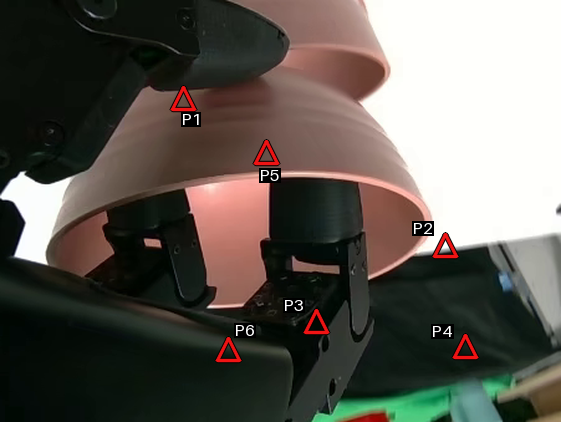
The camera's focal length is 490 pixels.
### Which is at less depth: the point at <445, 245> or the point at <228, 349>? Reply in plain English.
I'd say the point at <228, 349>.

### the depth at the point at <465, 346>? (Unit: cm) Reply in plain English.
I'd say 91.2 centimetres.

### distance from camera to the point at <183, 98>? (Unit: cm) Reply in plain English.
13.2 centimetres, roughly.

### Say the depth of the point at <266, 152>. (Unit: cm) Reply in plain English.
The point at <266, 152> sits about 11.8 centimetres away.

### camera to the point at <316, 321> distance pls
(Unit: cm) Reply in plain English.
About 11.8 centimetres from the camera.

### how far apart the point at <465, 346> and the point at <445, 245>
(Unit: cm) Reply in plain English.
Looks like 42.3 centimetres.

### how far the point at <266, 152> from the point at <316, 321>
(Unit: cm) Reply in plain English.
My estimate is 4.2 centimetres.

